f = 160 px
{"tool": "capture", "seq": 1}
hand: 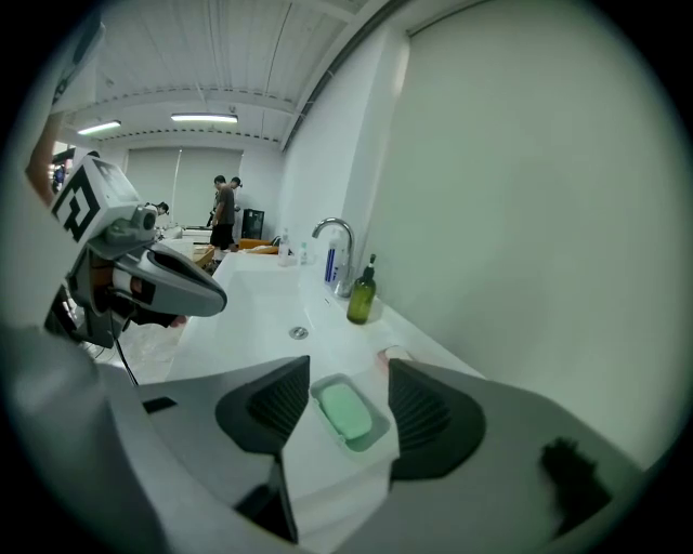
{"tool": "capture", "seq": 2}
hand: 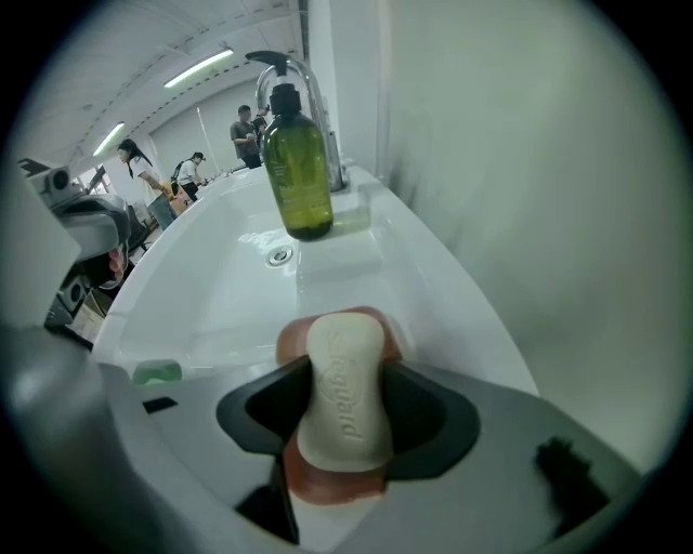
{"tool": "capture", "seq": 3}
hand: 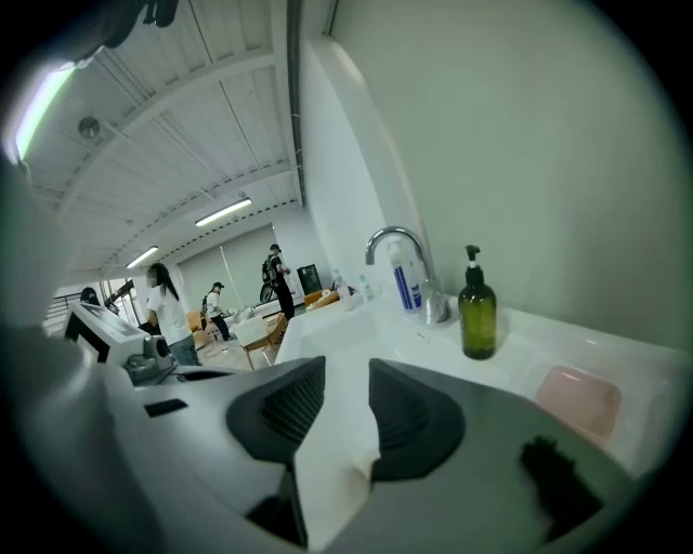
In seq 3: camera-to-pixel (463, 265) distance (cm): 50.2
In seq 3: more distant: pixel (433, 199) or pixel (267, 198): pixel (267, 198)
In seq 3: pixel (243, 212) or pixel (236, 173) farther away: pixel (243, 212)
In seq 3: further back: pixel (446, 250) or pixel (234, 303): pixel (234, 303)
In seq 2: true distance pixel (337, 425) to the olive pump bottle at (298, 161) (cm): 18.9
